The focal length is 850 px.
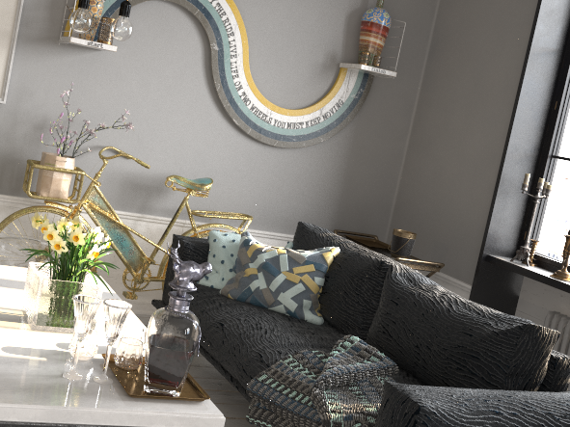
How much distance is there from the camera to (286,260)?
4.10 metres

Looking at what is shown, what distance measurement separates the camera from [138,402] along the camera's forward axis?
2.29 meters

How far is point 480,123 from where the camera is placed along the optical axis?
5.05 meters

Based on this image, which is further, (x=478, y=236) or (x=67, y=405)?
(x=478, y=236)

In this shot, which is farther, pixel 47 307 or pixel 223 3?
pixel 223 3

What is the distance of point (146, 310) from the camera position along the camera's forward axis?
5.08m

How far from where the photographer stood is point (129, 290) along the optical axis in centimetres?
503

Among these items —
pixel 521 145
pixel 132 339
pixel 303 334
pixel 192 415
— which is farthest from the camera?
pixel 521 145

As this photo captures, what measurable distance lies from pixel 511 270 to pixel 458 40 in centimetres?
152

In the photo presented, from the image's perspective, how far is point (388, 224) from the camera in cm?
573

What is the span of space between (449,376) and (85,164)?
247 cm

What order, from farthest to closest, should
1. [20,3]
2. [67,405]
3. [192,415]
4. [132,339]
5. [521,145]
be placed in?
[521,145]
[20,3]
[132,339]
[192,415]
[67,405]

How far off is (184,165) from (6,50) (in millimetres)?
1226

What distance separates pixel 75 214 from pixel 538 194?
8.17 feet

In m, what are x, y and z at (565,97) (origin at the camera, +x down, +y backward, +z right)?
(-0.64, -4.80, 1.52)

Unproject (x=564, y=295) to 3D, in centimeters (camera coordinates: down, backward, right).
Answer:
(43, -473, 148)

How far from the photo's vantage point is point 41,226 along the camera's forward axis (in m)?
2.69

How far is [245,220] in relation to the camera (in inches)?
200

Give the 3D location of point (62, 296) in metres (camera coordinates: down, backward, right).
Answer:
(0.27, -2.68, -0.71)

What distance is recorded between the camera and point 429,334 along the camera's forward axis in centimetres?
337

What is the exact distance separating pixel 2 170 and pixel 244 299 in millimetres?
1566

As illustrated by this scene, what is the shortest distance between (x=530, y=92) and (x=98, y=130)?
2367 millimetres

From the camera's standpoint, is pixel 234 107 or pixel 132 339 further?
pixel 234 107
